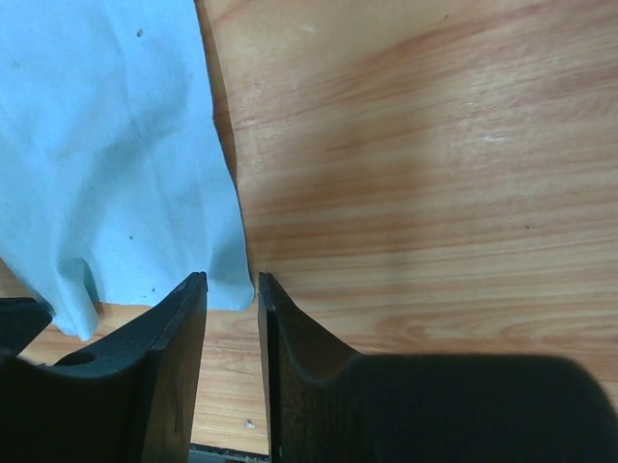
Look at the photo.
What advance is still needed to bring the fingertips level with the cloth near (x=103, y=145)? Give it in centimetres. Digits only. 3.4
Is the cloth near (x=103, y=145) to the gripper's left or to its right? left
